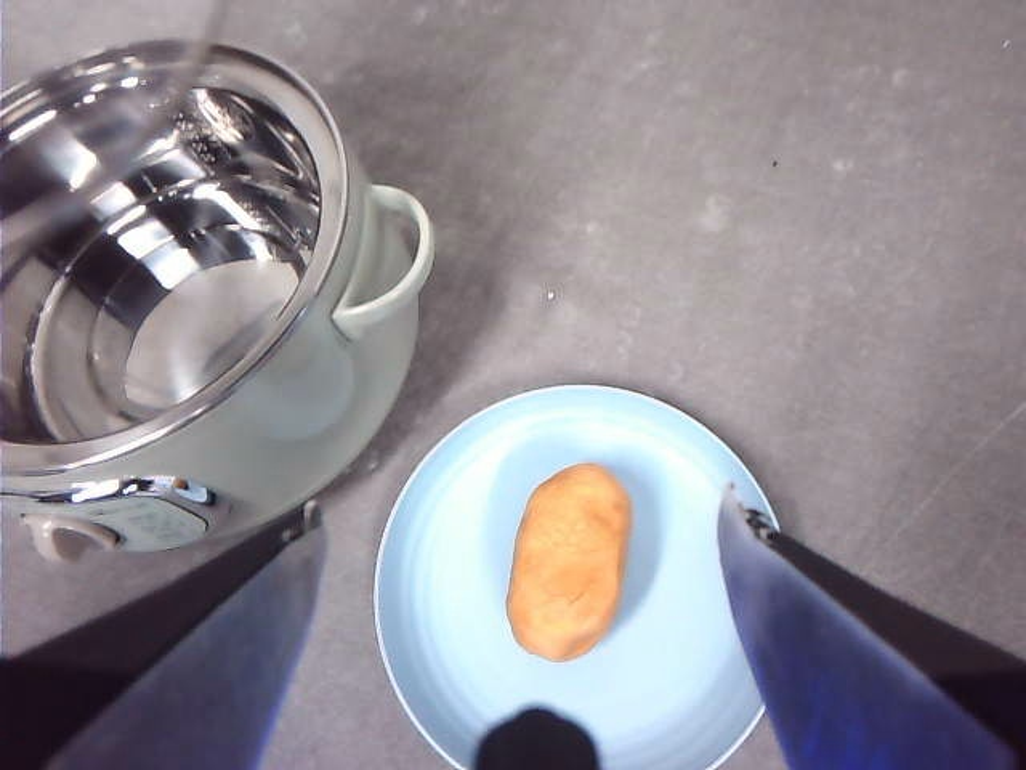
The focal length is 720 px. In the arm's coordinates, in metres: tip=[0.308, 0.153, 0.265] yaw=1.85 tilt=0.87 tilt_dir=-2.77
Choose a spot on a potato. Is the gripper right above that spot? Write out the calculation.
Potato: at (568, 562)
Spot straight below the gripper: (571, 676)
Error right in the image ~ 0.001 m
Error up in the image ~ 0.040 m
Image right, in the arm's axes = (cos(yaw), sin(yaw)) = (cos(1.85), sin(1.85)) = (-0.276, 0.961)
Image up, in the arm's axes = (-sin(yaw), cos(yaw)) = (-0.961, -0.276)
Move = error right * image right + error up * image up = 0.001 * (-0.276, 0.961) + 0.040 * (-0.961, -0.276) = (-0.039, -0.010) m
Goal = tip + move = (0.308, 0.153) + (-0.039, -0.010) = (0.269, 0.143) m
Length of the move = sqrt((-0.039)**2 + (-0.010)**2) = 0.040 m
Lined up (within 0.02 m)? 0.040 >= 0.02, so no
